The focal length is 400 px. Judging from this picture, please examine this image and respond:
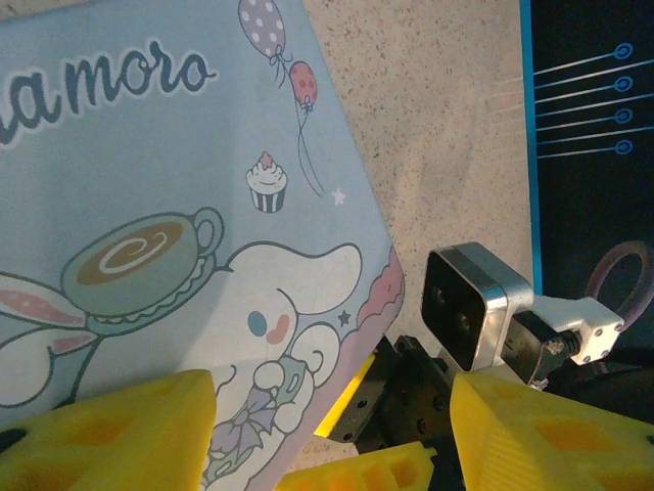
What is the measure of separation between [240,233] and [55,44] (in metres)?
0.06

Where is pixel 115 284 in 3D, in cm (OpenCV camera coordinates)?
(-4.5, 0.9, 8.4)

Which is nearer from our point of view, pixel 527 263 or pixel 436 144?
pixel 436 144

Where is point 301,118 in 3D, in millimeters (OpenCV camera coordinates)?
(-7, -38, 118)

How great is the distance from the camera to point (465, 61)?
14.39 inches

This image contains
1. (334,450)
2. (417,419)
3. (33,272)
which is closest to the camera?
(33,272)

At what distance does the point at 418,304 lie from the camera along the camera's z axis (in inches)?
12.36

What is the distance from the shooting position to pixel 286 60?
4.45 inches

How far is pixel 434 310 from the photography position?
174 millimetres

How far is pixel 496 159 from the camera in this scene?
422mm

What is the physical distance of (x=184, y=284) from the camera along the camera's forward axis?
95mm

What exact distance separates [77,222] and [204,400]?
0.149 ft

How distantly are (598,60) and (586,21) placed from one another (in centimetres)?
5.0

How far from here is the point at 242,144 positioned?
104 millimetres

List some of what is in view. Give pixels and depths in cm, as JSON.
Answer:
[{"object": "pastel cartoon-printed tin", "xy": [153, 175], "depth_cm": 8.8}]

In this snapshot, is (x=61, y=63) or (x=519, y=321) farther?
(x=519, y=321)

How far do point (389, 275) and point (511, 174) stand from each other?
36.7 centimetres

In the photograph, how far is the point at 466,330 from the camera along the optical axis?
0.510ft
